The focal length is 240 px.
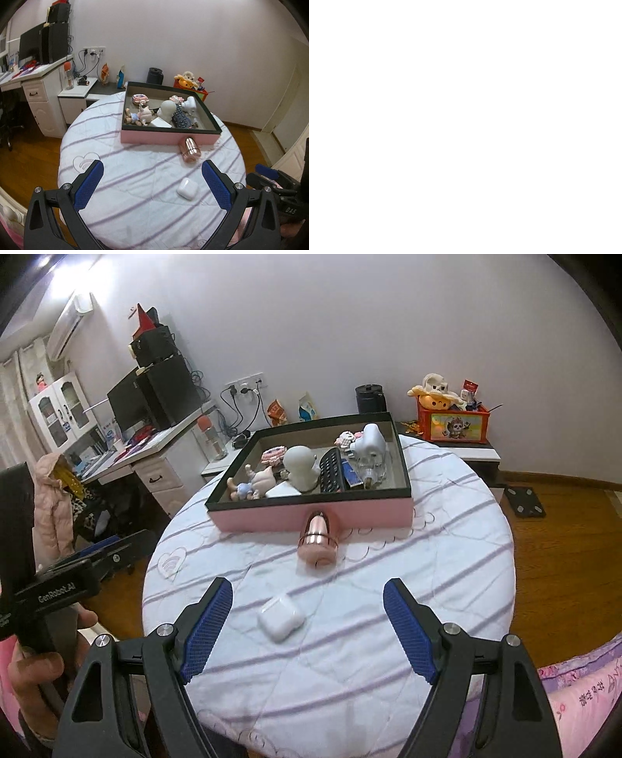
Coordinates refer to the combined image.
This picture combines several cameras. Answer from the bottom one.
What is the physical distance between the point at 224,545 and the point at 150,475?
105.0 centimetres

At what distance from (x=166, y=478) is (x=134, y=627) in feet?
3.256

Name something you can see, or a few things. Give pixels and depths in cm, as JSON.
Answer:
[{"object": "dark remote", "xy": [330, 471], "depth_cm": 36.0}, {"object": "white earbud case", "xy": [281, 616], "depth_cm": 22.5}, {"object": "rose-gold cylinder", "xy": [318, 541], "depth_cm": 26.0}, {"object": "red toy box", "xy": [453, 423], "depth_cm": 84.9}]

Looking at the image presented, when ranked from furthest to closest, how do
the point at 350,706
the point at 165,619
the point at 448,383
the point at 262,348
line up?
the point at 262,348 > the point at 448,383 > the point at 165,619 > the point at 350,706

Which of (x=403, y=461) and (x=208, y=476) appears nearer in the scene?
(x=403, y=461)

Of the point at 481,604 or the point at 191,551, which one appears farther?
the point at 191,551

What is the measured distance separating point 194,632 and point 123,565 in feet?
0.324

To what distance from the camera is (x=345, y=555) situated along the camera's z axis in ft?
0.916

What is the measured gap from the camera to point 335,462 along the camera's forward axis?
362mm

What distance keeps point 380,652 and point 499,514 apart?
0.812ft

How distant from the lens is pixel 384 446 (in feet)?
1.228

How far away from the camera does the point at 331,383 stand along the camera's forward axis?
3.583 feet

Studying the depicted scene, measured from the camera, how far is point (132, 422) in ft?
4.288

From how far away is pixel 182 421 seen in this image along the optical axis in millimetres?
1065

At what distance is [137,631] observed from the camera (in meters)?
1.107

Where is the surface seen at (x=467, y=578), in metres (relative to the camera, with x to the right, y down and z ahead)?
(0.171, 0.063, 0.209)

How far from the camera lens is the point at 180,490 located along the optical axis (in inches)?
44.25

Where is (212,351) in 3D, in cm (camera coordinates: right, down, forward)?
(-53.6, -96.6, 103.9)
